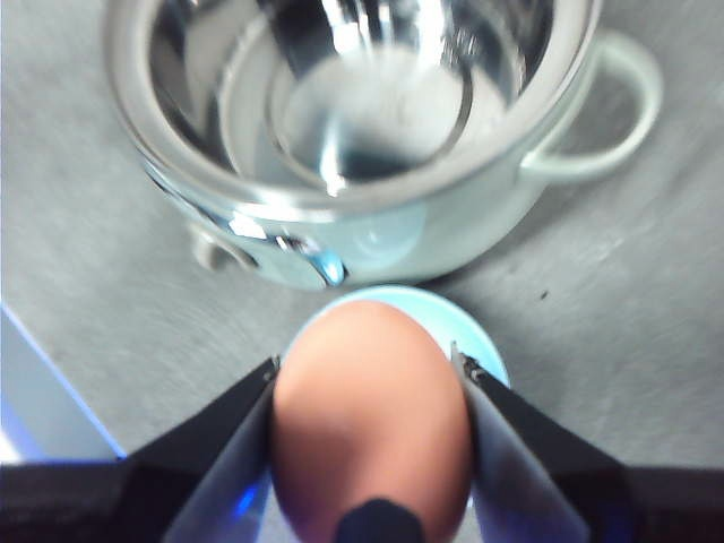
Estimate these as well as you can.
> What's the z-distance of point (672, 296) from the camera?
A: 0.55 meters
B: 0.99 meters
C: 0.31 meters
C
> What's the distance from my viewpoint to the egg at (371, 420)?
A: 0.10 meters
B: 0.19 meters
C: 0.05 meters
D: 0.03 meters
A
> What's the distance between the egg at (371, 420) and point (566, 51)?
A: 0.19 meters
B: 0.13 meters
A
